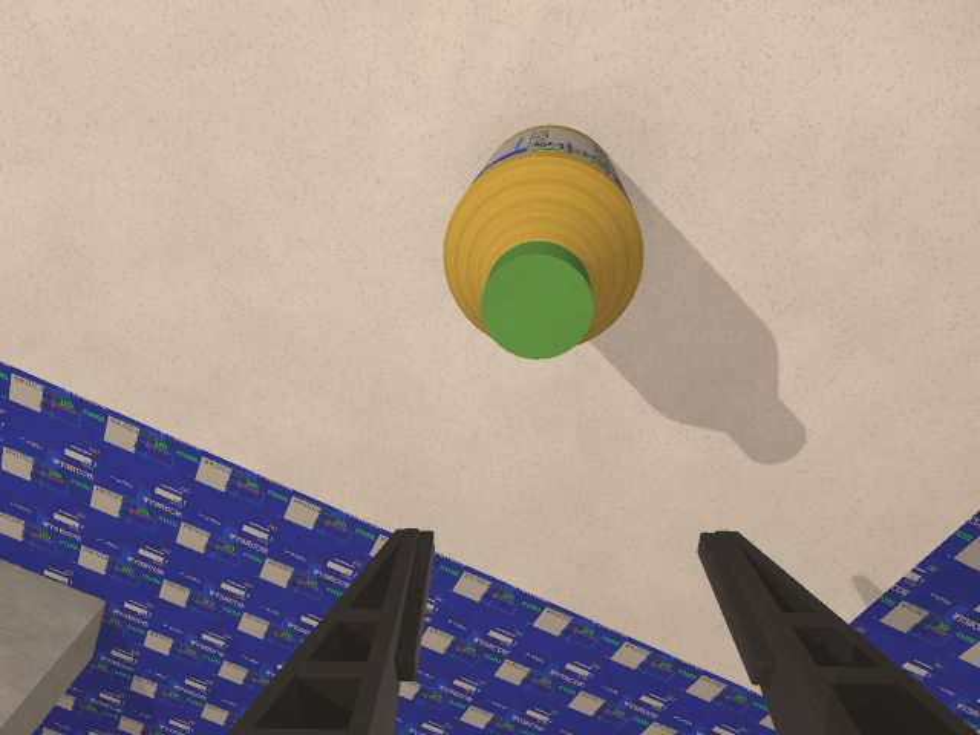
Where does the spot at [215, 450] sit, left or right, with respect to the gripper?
left
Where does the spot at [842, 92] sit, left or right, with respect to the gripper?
right
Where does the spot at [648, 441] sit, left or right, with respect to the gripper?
right
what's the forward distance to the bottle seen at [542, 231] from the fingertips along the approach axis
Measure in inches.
3.9 in
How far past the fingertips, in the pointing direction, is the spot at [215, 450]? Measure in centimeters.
24.4 cm
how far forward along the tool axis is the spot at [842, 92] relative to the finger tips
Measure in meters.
0.210 m
